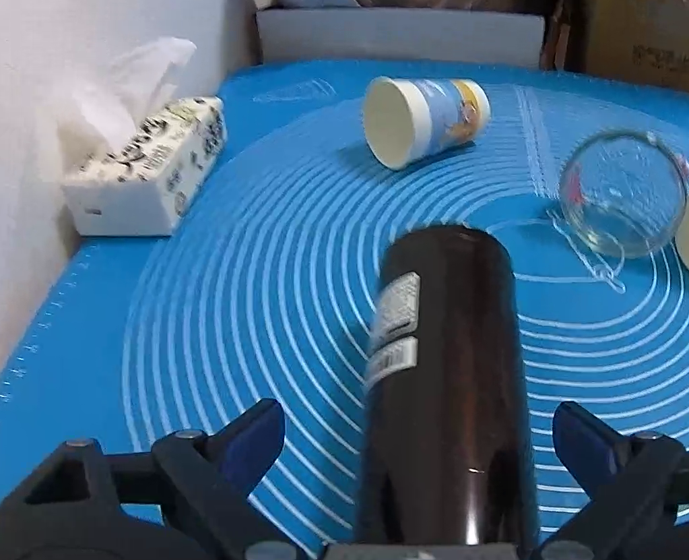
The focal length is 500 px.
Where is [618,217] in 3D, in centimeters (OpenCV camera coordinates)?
(17.9, -4.2, 29.4)

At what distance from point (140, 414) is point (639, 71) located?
67.9 cm

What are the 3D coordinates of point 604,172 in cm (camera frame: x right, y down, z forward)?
(16.7, -7.2, 29.1)

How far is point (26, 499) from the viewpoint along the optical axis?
0.244ft

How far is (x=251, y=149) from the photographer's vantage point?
431 millimetres

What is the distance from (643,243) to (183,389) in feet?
0.954

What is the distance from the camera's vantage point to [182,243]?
0.342 m

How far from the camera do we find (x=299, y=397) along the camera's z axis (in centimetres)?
24.3

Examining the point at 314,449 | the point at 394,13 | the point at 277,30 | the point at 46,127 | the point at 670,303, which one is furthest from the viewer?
the point at 277,30

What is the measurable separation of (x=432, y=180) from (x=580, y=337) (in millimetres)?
171

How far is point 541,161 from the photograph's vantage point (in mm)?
381

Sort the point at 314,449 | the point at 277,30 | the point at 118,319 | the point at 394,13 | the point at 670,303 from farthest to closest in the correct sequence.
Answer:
the point at 277,30
the point at 394,13
the point at 118,319
the point at 670,303
the point at 314,449

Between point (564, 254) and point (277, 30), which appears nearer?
point (564, 254)

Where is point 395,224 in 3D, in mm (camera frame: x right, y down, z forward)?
(34, -37, 331)

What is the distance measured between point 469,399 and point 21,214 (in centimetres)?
32.4

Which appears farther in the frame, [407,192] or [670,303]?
[407,192]

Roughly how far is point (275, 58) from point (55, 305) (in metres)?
0.457

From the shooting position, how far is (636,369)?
229mm

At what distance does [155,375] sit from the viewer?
26.0cm

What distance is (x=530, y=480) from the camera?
14.8 centimetres

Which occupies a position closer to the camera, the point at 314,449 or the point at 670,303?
the point at 314,449

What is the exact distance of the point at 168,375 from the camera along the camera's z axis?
0.260 m
